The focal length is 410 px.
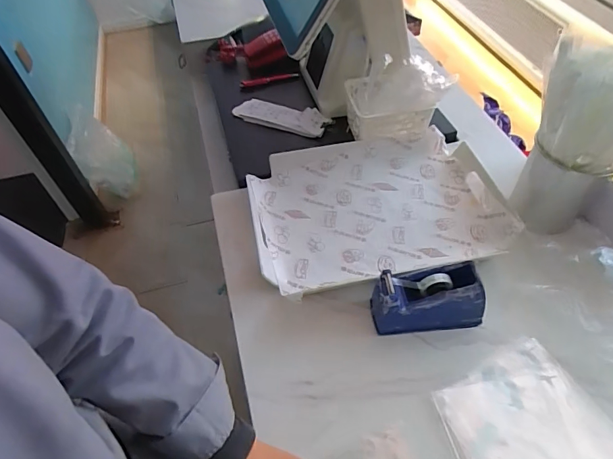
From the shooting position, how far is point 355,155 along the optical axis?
72.5 cm

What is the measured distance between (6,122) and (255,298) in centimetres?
140.1

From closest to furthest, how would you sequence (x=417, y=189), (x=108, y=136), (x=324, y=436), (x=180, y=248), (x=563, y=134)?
(x=324, y=436) → (x=563, y=134) → (x=417, y=189) → (x=180, y=248) → (x=108, y=136)

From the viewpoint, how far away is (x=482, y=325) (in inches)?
21.32

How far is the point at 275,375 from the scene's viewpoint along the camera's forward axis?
0.510m

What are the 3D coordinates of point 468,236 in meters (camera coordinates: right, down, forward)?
(0.247, 0.010, 0.625)

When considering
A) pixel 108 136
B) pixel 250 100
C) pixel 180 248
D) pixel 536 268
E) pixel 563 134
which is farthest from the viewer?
pixel 108 136

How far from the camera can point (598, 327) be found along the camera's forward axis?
506 millimetres

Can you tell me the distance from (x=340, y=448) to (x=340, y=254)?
0.260 meters

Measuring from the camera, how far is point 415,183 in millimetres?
703

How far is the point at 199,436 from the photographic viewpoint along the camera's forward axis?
15.10 inches

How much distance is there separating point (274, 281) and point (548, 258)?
1.258ft

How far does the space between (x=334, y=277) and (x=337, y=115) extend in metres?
0.364

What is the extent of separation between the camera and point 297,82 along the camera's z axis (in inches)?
33.61

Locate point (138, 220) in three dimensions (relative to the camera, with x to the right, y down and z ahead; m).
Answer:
(-0.754, -0.040, 1.851)

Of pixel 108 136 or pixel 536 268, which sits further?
pixel 108 136

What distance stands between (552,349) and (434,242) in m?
0.205

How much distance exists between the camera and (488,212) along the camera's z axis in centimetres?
64.5

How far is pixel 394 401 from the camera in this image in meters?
0.491

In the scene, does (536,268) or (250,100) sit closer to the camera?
(536,268)

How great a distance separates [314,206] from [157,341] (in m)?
0.359

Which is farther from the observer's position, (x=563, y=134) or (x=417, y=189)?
(x=417, y=189)

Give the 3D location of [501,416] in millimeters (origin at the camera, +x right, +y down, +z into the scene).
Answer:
(226, 217, 476)
